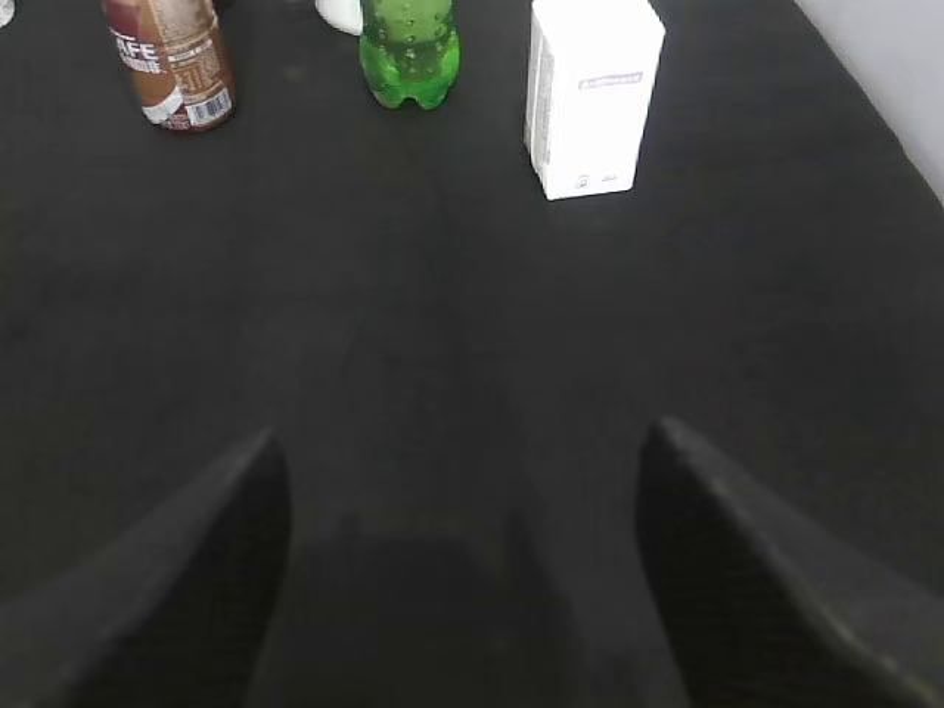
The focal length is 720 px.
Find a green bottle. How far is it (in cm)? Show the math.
Pixel: (410, 50)
Opposite edges: (359, 55), (459, 55)
Apparent size = 459 - 359 = 100 px
True size ≈ 5.6 cm
Distance = focal length × true size / apparent size = 720 × 5.6 / 100 = 40.3 cm
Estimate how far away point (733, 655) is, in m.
0.083
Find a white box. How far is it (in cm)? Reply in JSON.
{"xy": [593, 92], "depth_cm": 32.4}
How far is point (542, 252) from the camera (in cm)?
34.9
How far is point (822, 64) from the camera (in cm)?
43.3
